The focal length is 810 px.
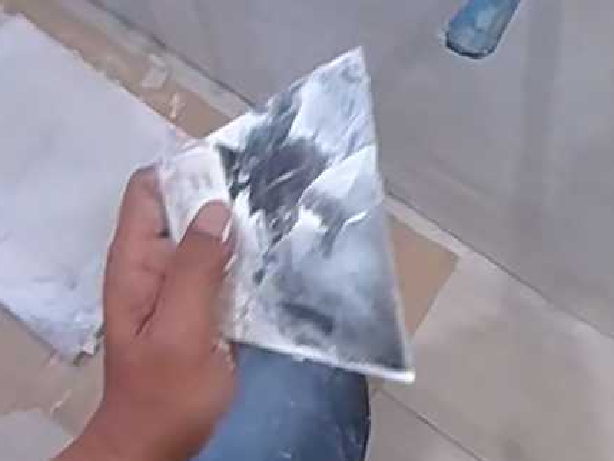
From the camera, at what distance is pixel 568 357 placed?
0.897 metres

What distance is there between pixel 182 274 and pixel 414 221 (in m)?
0.618

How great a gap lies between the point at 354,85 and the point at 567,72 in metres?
0.288

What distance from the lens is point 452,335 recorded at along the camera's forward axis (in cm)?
90.7

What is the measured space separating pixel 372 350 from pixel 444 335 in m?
0.567

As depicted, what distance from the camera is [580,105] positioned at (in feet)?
1.958

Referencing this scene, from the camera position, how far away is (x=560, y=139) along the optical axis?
645mm

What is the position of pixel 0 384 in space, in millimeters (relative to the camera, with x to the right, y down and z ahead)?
(-350, 176, 916)

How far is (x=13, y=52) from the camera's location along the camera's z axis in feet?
3.300

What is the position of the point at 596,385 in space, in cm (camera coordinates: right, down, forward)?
(31.5, 16.9, 88.8)

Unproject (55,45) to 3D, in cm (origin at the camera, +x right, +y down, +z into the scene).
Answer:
(-31.4, -23.1, 99.9)

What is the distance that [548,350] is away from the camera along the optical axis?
2.948 feet

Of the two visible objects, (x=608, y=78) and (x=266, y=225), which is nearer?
(x=266, y=225)

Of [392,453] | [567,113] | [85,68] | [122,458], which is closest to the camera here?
[122,458]

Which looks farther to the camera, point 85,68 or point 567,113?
point 85,68

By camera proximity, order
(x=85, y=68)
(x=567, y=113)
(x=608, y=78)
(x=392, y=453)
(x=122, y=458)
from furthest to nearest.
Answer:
(x=85, y=68) → (x=392, y=453) → (x=567, y=113) → (x=608, y=78) → (x=122, y=458)

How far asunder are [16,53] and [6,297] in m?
0.309

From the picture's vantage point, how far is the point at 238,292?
36.4 cm

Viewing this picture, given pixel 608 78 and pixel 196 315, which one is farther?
pixel 608 78

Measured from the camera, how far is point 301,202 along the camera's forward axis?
35.1 cm

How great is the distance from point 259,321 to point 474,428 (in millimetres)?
586

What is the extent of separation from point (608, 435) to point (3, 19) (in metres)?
0.878

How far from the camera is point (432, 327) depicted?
0.911 metres
